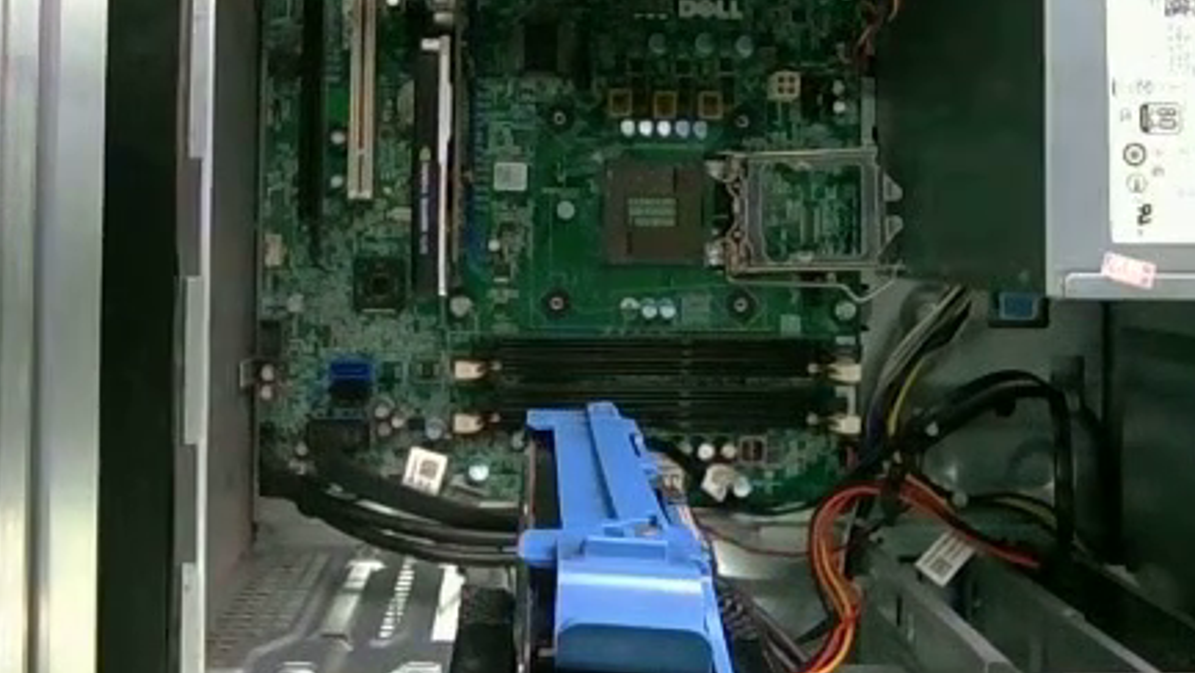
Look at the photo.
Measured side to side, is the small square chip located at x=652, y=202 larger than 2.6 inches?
nope
